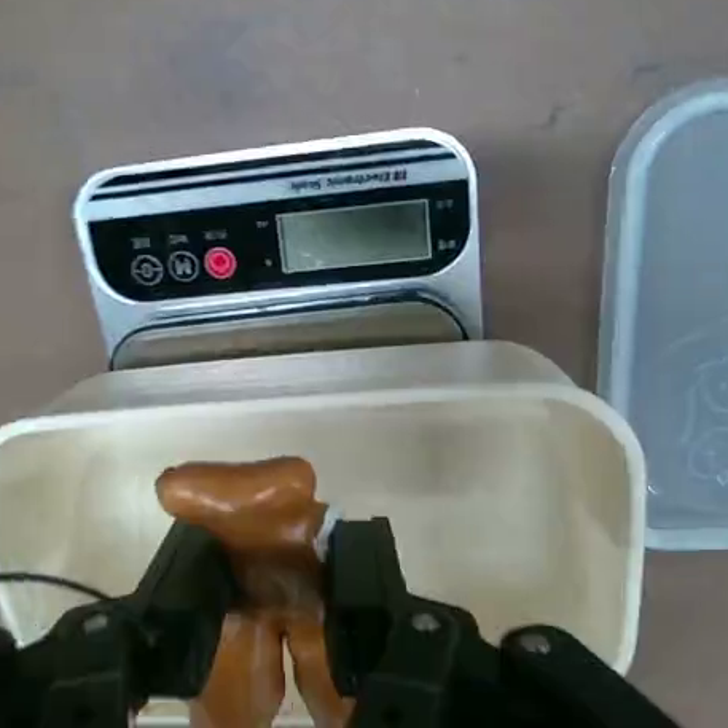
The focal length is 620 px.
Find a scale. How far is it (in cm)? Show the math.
Location: (285, 242)
Edge pixels: (84, 264), (477, 231)
Span in pixels = √((477 - 84)² + (264 - 231)²) = 394 px
Actual span ≈ 14.7 cm
Depth = focal length · actual span / span in pixels = 620 · 14.7 / 394 = 23.1 cm
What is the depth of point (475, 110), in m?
0.219
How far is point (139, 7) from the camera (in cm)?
21.7
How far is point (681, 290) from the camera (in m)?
0.235
